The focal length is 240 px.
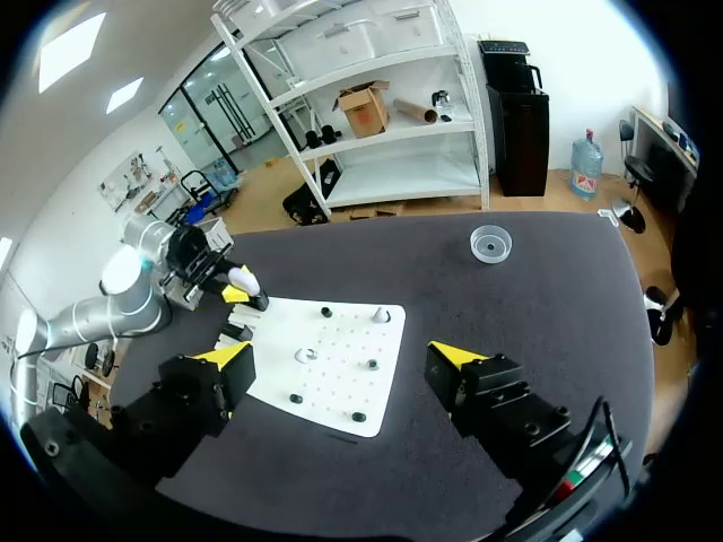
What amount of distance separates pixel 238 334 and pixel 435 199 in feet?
5.117

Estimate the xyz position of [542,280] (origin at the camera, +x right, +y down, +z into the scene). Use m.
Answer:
(0.250, 0.022, 0.230)

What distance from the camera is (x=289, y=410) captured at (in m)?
0.244

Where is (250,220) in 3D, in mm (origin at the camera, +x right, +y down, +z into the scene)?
(-1055, -464, 2426)

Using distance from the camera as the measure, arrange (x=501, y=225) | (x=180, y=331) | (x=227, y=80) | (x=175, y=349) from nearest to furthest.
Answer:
1. (x=501, y=225)
2. (x=175, y=349)
3. (x=180, y=331)
4. (x=227, y=80)

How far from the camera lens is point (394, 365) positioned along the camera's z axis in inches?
9.52

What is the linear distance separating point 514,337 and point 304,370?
9.94 inches

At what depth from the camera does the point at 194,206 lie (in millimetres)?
3241

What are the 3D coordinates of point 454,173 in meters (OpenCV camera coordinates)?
(0.713, -0.599, 1.395)

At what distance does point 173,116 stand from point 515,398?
5.236 m

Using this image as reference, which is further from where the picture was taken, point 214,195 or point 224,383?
point 214,195

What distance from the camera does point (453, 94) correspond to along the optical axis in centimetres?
117.7

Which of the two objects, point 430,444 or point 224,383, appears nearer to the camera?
point 224,383

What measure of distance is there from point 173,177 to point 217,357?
5.082 meters

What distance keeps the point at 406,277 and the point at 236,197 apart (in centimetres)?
347.2

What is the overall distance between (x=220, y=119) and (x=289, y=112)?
128.9 centimetres

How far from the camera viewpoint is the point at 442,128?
1017 millimetres

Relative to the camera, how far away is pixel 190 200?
395.1 centimetres

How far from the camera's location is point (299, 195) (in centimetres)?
191.7

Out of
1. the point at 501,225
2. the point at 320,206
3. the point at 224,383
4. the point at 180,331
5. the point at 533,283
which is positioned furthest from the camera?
the point at 320,206

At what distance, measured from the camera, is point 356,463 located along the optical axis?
0.183m

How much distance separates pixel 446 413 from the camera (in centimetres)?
18.9

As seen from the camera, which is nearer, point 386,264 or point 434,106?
point 386,264
